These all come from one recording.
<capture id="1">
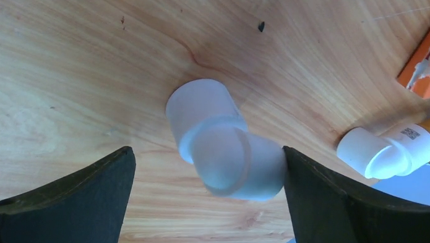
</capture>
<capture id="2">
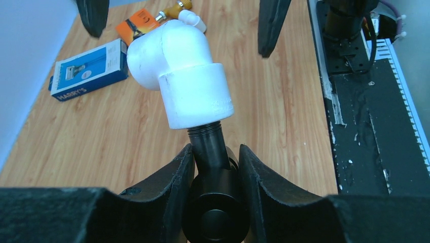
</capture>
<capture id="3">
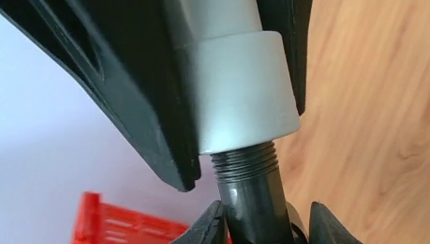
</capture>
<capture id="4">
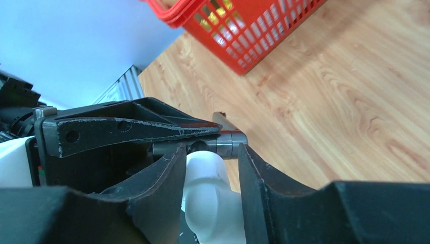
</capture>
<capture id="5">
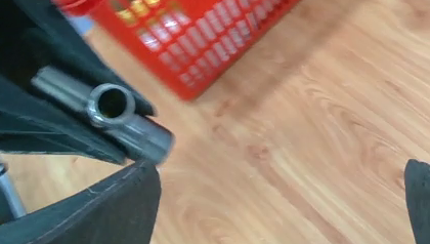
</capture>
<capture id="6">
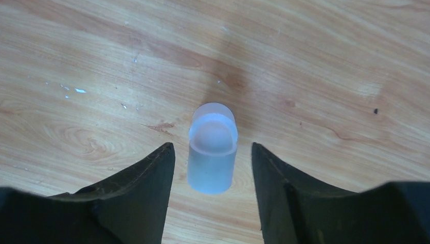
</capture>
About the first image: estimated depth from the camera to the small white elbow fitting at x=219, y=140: 11.9 cm
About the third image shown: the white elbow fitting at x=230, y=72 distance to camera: 10.5 cm
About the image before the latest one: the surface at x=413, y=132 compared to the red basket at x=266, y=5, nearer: the surface at x=413, y=132
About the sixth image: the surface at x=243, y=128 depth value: 19.5 cm
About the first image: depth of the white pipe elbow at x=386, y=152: 21.5 cm
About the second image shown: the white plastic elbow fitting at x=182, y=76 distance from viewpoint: 10.4 cm
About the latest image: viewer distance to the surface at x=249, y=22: 16.6 cm
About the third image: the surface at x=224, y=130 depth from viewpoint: 10.6 cm
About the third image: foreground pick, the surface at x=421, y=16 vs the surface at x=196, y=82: the surface at x=196, y=82
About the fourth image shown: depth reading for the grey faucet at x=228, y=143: 18.9 cm
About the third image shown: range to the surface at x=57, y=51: 11.7 cm
